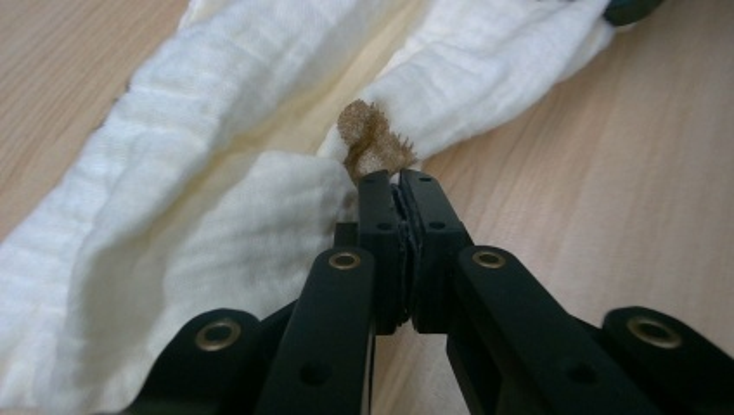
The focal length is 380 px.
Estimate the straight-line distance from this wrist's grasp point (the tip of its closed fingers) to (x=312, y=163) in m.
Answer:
0.03

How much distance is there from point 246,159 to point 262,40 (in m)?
0.04

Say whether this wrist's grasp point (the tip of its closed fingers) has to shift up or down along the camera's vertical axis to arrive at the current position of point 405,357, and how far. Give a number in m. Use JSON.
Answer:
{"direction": "down", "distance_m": 0.043}

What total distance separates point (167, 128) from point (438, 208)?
0.08 metres

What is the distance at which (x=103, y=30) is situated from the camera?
155mm

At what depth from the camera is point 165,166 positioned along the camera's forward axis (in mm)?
103

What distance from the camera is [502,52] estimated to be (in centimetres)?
12.4

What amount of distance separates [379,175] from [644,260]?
0.10 metres

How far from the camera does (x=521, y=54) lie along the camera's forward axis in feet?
0.40

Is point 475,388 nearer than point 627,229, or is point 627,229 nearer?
point 475,388

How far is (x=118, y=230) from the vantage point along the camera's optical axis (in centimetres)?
9.7

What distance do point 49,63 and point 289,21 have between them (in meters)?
0.10

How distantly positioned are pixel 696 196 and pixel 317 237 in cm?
13.5

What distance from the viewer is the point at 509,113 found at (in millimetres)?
123

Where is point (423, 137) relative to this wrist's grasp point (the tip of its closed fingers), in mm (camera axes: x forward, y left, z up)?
(6, -8, 24)

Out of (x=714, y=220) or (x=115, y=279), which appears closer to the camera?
(x=115, y=279)

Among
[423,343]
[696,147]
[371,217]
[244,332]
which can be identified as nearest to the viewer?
[244,332]

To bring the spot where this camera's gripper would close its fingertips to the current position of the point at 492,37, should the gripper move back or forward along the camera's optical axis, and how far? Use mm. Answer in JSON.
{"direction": "forward", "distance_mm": 19}

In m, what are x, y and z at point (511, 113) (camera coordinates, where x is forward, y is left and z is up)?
(0.123, -0.048, 0.031)

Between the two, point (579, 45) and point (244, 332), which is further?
point (579, 45)

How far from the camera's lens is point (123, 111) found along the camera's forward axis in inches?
4.39

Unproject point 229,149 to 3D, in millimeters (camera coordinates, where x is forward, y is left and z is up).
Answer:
(115, 42, 18)

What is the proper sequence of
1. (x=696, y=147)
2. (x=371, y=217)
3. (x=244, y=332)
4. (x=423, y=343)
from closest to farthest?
(x=244, y=332) → (x=371, y=217) → (x=423, y=343) → (x=696, y=147)

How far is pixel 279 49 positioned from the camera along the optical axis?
12.0 cm

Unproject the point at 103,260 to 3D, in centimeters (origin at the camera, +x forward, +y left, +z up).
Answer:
(9.6, 6.8, -1.4)

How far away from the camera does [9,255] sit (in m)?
0.11

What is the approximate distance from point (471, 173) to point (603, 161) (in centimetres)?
5.0
